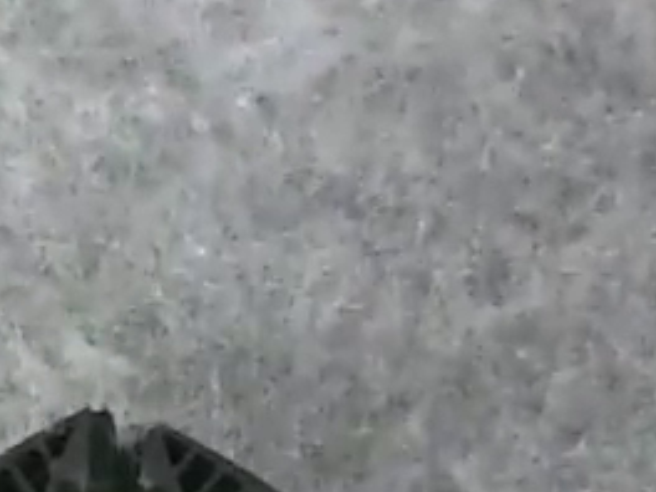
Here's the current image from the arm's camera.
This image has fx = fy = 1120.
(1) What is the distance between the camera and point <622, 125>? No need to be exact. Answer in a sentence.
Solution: The distance between the lens and point <622, 125> is 148 millimetres.
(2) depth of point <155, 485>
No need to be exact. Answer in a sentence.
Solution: The scene depth at point <155, 485> is 114 millimetres.
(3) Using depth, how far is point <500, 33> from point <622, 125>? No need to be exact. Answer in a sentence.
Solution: The vector from point <500, 33> to point <622, 125> has a length of 19 millimetres.
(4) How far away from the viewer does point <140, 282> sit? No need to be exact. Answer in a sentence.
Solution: In camera coordinates, point <140, 282> has a depth of 139 millimetres.
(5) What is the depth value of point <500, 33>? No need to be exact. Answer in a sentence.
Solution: The distance between the camera and point <500, 33> comes out to 148 millimetres.
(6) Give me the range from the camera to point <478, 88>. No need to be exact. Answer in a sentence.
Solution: Seen from the camera, point <478, 88> lies at a depth of 147 millimetres.
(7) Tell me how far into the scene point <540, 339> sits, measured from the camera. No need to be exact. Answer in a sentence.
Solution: Measured from the camera, point <540, 339> is 144 millimetres away.
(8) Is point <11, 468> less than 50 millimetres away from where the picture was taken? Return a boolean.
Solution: False
